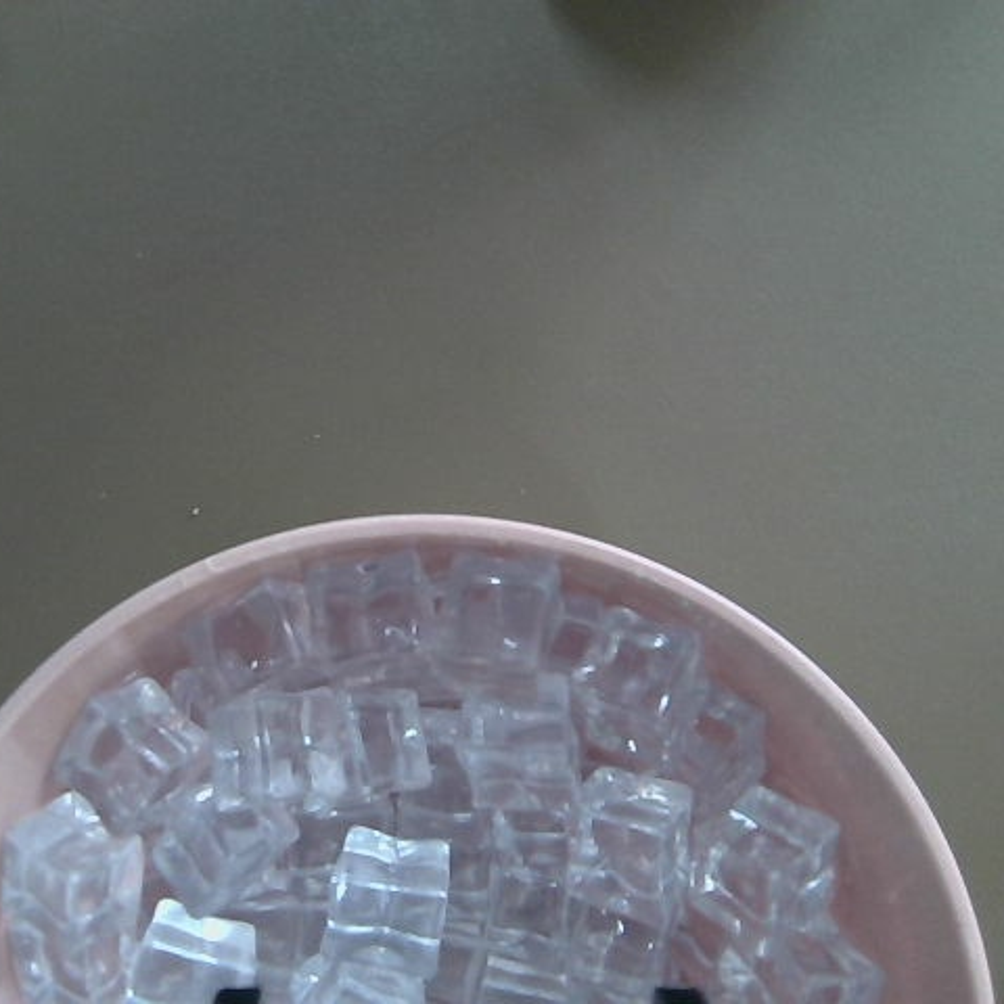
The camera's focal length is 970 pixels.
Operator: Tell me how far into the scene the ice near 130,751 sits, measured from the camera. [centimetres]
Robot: The ice near 130,751 sits about 20.2 cm away.
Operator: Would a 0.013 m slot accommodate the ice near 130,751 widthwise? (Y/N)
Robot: N
